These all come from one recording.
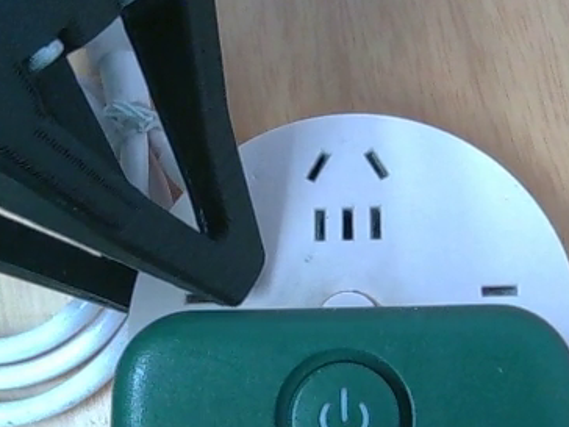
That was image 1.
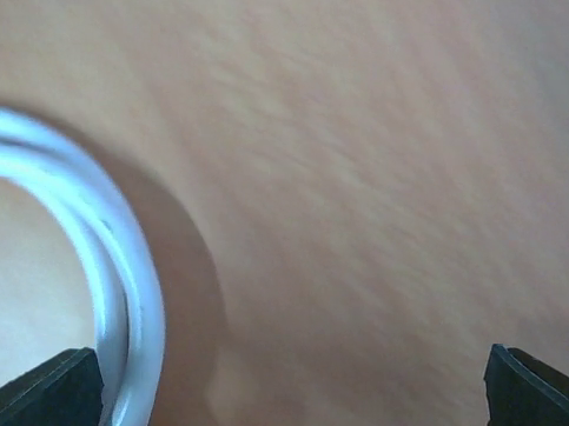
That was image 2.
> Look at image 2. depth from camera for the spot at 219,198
The spot at 219,198 appears at a camera distance of 10.9 centimetres.
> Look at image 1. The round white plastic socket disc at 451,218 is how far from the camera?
The camera depth at the round white plastic socket disc at 451,218 is 13.3 centimetres.
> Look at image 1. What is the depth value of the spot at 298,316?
The spot at 298,316 has a depth from the camera of 7.4 centimetres.
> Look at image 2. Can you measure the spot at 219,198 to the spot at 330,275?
A straight line from the spot at 219,198 to the spot at 330,275 would be 3.2 centimetres long.
